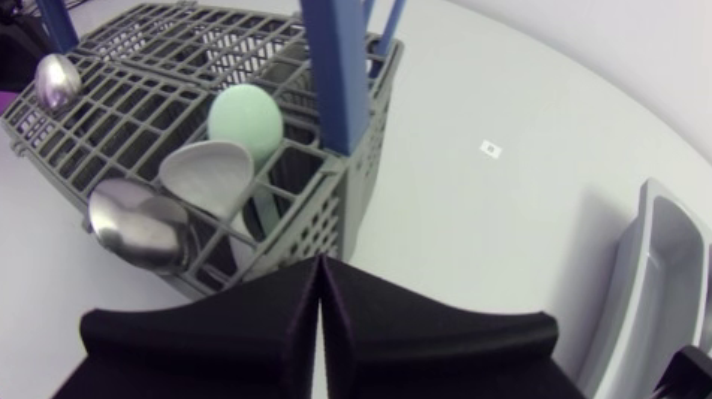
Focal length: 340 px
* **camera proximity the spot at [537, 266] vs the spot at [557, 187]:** the spot at [537, 266]
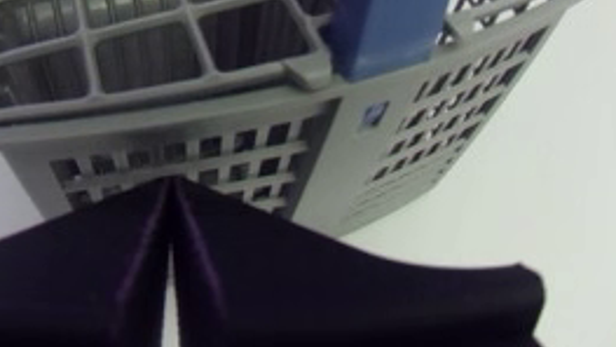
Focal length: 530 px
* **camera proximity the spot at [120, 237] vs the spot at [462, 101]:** the spot at [120, 237]
